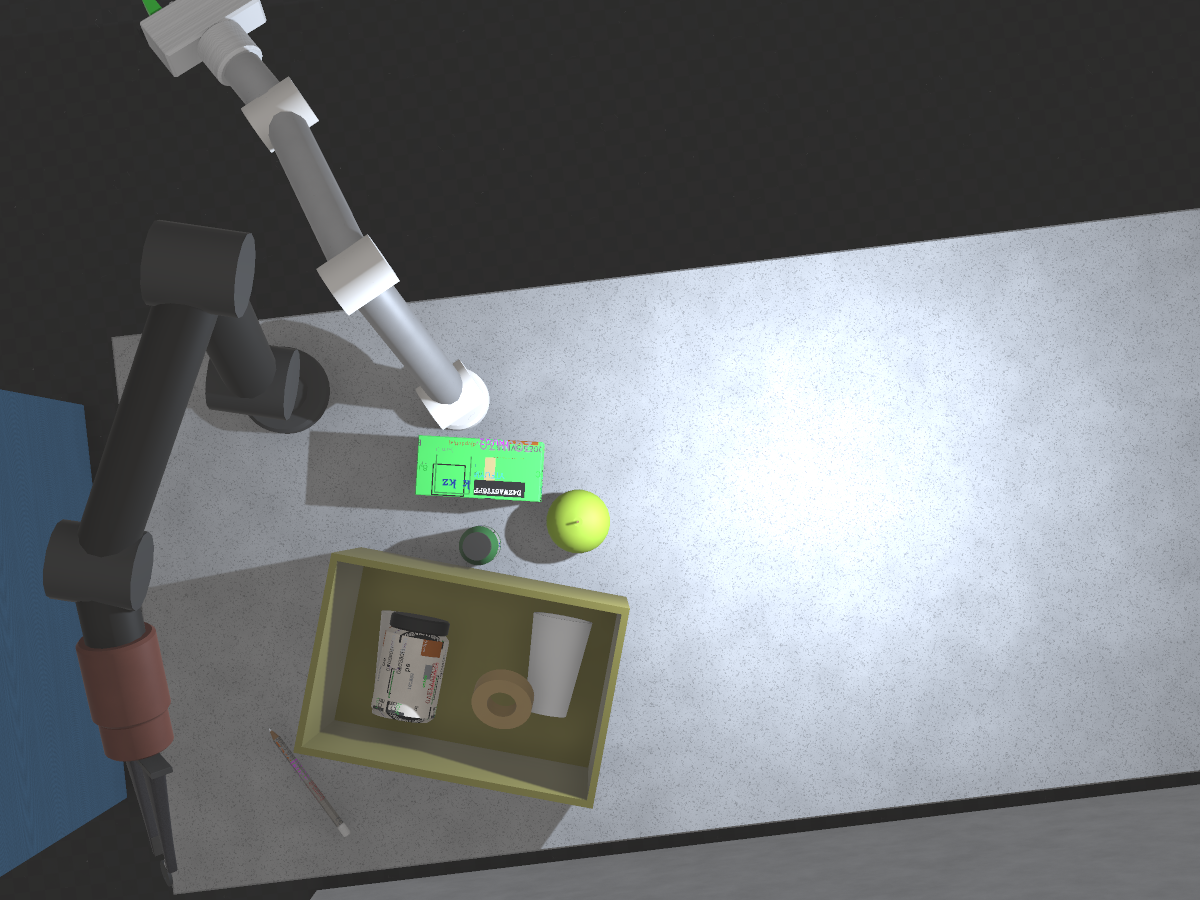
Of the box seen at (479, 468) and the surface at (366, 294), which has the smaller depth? surface at (366, 294)
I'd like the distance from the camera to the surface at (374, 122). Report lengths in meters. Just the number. 2.93
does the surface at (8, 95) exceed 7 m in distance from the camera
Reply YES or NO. NO
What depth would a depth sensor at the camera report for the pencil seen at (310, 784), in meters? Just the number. 1.97
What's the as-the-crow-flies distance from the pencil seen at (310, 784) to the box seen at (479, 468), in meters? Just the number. 0.40
